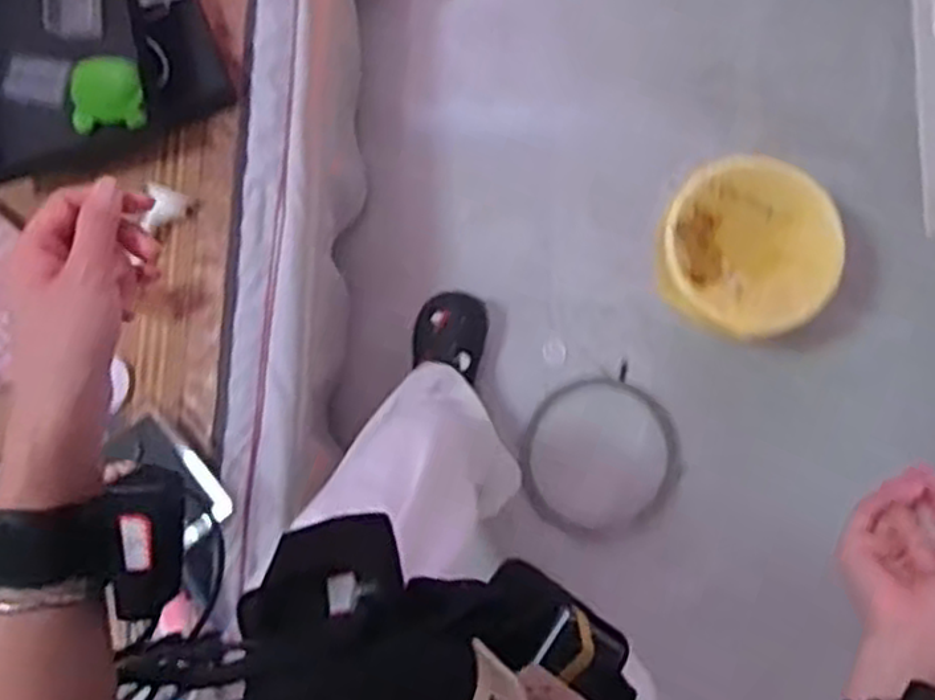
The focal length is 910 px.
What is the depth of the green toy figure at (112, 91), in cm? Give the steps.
Endpoints: (91, 56), (91, 134)
Physical size ≈ 9.2 cm
Apparent size = 134 − 56 = 78 px
Distance = focal length × physical size ÷ apparent size = 910 × 9.2 ÷ 78 = 107.3 cm
